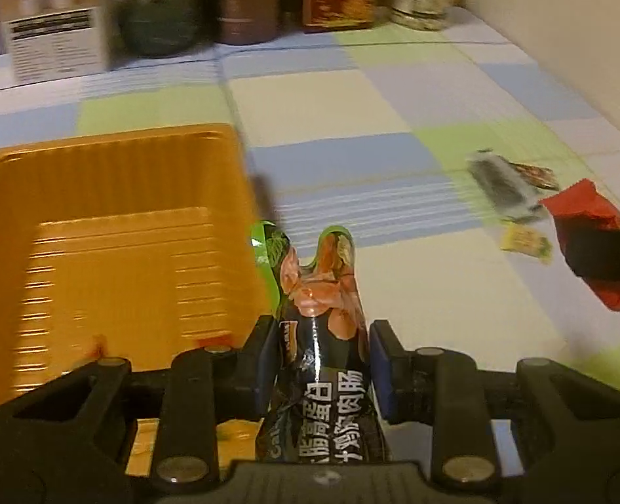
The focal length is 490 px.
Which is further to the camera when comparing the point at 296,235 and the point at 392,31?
the point at 392,31

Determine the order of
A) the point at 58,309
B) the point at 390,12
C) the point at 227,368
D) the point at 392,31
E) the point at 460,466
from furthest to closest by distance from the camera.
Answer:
the point at 390,12
the point at 392,31
the point at 58,309
the point at 227,368
the point at 460,466

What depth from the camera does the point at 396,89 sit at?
1.824 ft

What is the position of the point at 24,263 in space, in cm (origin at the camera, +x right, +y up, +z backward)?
(-22.6, -1.3, -34.3)

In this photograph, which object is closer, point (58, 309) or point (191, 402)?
point (191, 402)

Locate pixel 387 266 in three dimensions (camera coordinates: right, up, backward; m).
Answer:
(0.058, -0.011, -0.370)

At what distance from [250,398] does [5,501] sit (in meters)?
0.06

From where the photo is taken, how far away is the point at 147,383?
0.317ft

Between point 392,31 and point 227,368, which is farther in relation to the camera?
point 392,31

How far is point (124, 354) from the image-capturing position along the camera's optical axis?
0.30 m

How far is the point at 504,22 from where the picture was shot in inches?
27.64

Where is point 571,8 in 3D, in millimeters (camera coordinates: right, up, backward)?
(366, 335, -554)

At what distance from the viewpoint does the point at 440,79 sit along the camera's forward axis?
0.58 m

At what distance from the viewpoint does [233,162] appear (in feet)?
1.15

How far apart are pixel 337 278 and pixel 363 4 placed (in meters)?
0.61

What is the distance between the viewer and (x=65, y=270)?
348 millimetres

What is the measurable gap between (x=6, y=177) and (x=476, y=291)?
379 millimetres

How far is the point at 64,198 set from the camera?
371 mm

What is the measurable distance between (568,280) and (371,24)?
51.2cm

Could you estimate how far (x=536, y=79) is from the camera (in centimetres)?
60.9

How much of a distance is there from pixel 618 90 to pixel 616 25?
86 millimetres

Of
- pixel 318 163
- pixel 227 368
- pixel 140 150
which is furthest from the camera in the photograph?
pixel 318 163

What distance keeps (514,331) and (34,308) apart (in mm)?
351
